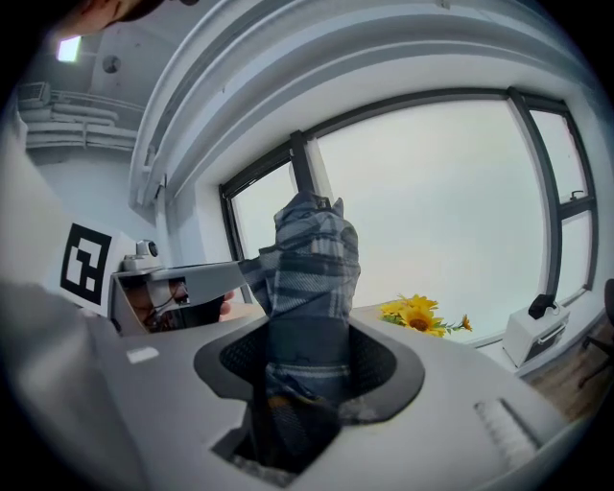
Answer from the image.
Need depth of point (x=411, y=164) from the camera. Looks like 25 inches.
How far do you reckon point (x=216, y=240) is from point (x=391, y=165)? Roughly 56 inches.
depth from camera for point (x=216, y=240) Somewhere near 45 inches.
